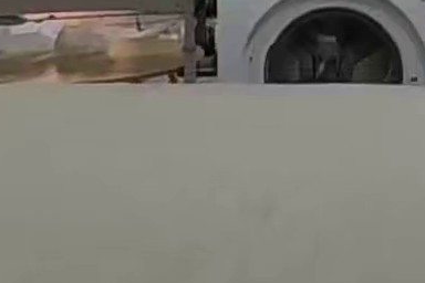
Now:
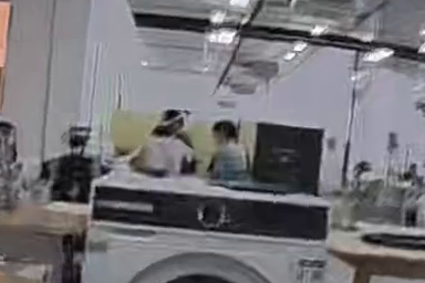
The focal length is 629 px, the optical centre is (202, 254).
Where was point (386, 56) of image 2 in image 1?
out of view
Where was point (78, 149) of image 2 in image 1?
out of view
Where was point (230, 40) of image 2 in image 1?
out of view
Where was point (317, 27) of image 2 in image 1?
out of view
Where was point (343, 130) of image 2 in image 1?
out of view
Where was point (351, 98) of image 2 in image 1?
out of view
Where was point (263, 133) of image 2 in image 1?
out of view
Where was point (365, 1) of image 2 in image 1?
out of view
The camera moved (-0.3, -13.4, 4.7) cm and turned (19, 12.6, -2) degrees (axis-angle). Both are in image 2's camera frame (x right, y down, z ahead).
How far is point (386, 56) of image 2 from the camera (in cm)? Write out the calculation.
In image 1: out of view, so can't triangulate
Estimated depth ≈ 800.6 cm
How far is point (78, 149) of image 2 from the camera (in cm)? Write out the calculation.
In image 1: out of view, so can't triangulate
Estimated depth ≈ 285.9 cm
